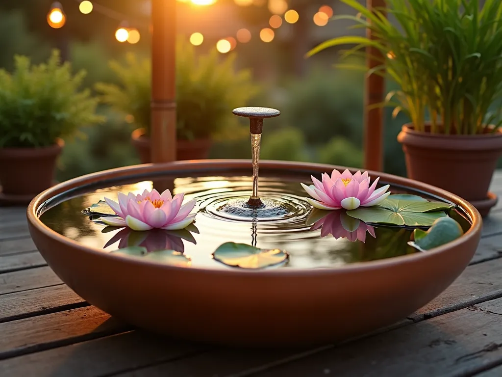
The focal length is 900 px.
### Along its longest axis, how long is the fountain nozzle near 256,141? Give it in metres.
About 0.130m

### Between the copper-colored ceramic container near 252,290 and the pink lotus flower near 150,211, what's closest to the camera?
The copper-colored ceramic container

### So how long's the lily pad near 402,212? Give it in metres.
About 0.144m

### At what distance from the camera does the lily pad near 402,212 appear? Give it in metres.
About 1.212m

